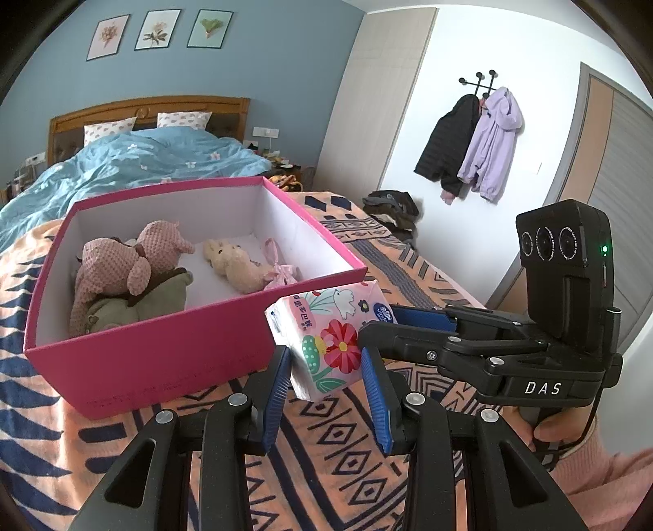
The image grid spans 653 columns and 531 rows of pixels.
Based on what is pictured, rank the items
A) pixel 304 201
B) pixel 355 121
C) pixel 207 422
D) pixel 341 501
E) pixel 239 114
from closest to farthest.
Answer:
pixel 207 422 < pixel 341 501 < pixel 304 201 < pixel 239 114 < pixel 355 121

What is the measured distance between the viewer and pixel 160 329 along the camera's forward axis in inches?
4.93

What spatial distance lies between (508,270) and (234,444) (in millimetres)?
1541

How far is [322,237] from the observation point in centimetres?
26.7

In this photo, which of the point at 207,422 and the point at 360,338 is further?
the point at 360,338

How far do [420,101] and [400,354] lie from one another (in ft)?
6.27

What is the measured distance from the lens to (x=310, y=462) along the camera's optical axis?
0.569ft

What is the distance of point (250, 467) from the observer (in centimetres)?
15.7

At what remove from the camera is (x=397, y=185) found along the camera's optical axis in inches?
66.29

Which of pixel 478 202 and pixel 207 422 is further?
pixel 478 202

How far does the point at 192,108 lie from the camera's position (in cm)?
132.9

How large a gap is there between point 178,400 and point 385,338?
186 mm

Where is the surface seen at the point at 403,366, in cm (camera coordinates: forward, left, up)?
(28.5, -9.0, -9.4)

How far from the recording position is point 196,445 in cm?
6.1

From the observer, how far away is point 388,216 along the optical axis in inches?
61.00

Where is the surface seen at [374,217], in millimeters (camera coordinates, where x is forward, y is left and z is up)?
(1599, -305, 470)

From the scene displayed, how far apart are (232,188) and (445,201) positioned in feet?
4.70

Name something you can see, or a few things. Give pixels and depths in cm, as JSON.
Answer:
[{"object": "rigid pink cardboard box", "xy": [163, 351], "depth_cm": 13.8}]
